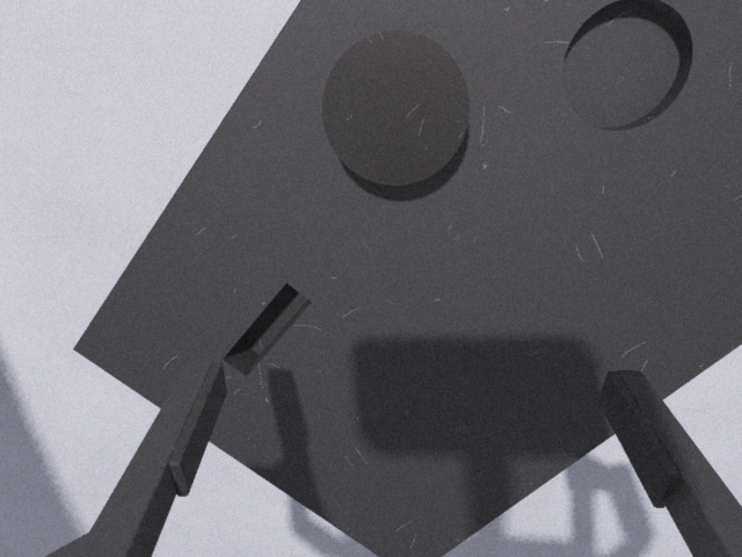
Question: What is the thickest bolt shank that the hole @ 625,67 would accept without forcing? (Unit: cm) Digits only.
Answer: 3.2

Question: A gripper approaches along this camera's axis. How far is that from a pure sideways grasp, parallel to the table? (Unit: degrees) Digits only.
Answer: 66

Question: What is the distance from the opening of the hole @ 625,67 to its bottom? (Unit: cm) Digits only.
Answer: 0.7

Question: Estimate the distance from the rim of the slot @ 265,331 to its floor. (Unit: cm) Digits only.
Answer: 1.5

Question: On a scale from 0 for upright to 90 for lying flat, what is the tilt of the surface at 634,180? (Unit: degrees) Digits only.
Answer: 90

